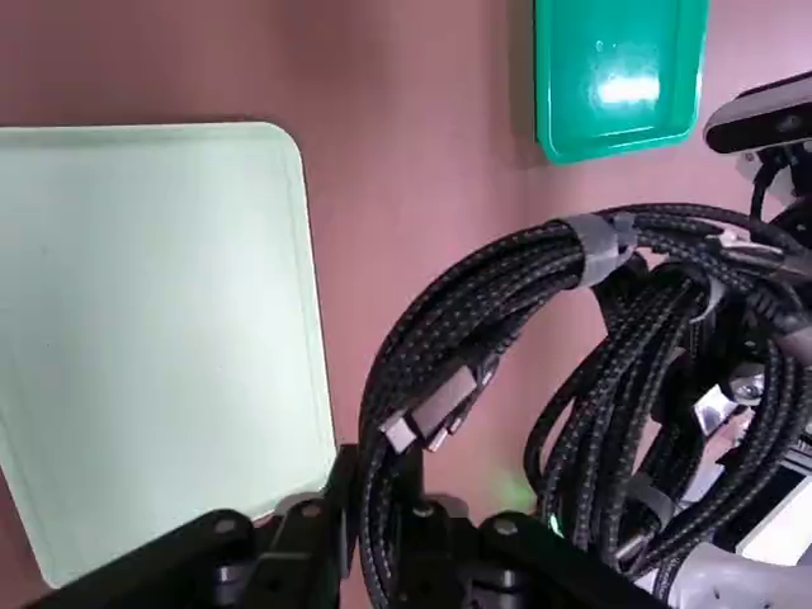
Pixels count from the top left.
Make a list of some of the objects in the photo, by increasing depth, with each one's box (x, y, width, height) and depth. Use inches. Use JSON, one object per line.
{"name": "pale green tray", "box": [0, 123, 335, 463], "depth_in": 16.5}
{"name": "green plastic container", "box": [535, 0, 173, 164], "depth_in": 22.8}

